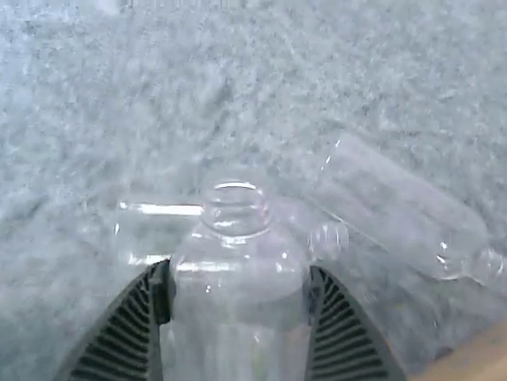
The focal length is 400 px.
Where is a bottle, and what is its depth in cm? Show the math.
Position in the image: (414, 221)
Edges: (324, 161), (501, 277)
Size in pixels = √((501 - 324)² + (277 - 161)²) = 212 px
Physical size ≈ 12.0 cm
Depth = focal length × physical size / size in pixels = 400 × 12.0 / 212 = 22.6 cm
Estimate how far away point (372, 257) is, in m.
0.223
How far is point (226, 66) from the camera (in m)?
0.255
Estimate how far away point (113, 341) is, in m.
0.096
